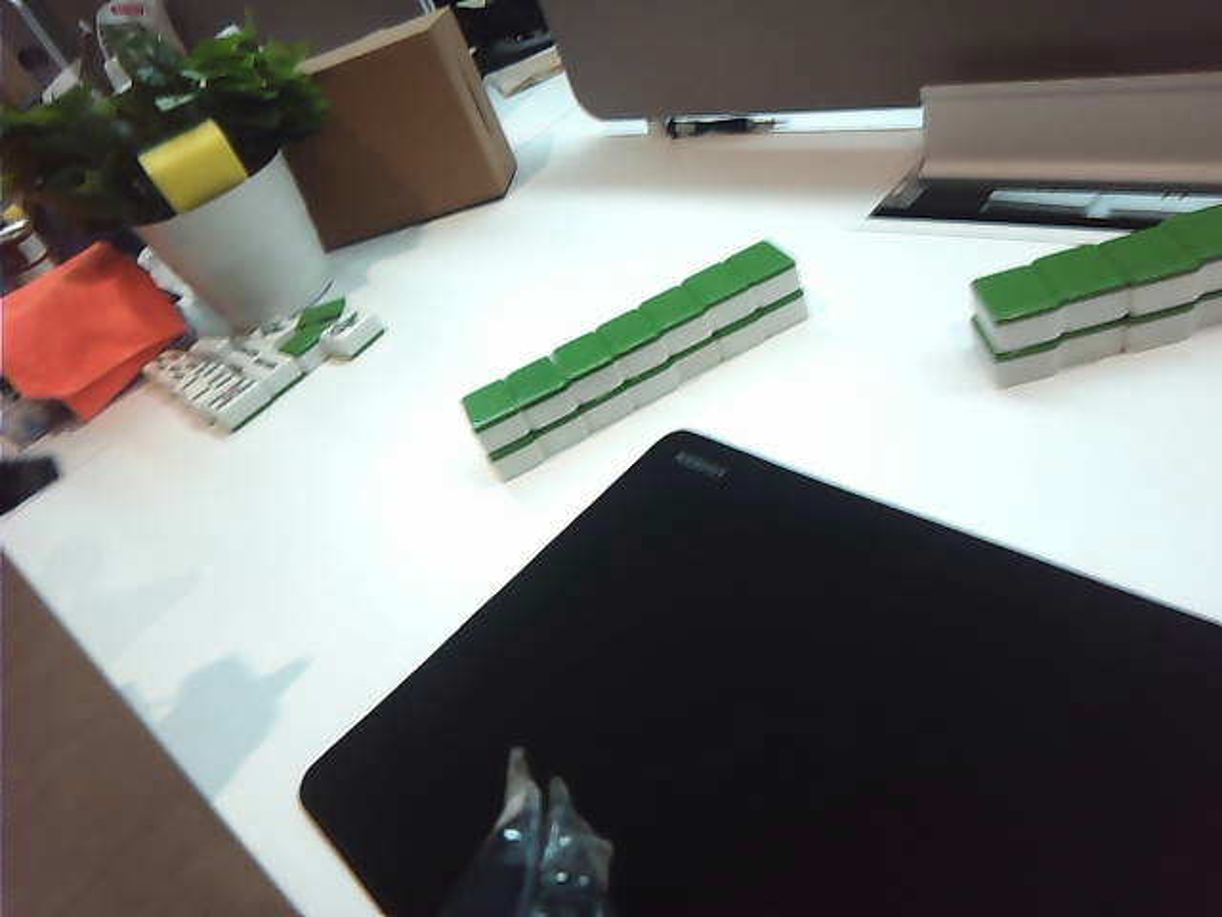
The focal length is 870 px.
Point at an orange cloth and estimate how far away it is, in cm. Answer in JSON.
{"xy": [75, 325], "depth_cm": 81.6}
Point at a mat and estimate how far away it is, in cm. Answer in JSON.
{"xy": [823, 690], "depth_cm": 36.4}
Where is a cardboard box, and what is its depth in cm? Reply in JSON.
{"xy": [401, 125], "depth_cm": 88.4}
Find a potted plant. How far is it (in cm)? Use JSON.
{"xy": [245, 239], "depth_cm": 78.7}
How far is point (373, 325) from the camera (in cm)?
76.9
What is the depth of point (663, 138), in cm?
91.0
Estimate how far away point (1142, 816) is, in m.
0.291
